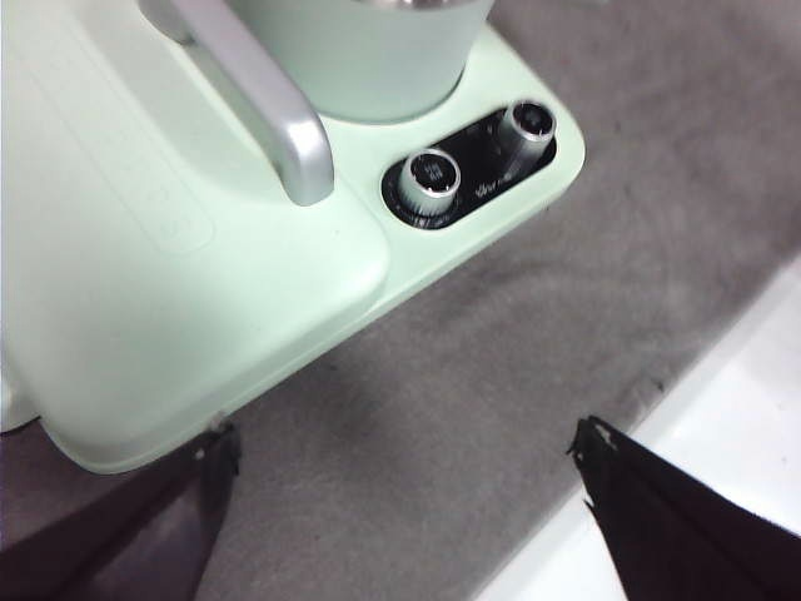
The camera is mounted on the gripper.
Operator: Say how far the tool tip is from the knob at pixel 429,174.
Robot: About 21.7 centimetres.
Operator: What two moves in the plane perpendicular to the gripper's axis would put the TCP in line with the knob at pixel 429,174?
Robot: Right 1.0 centimetres, up 2.6 centimetres.
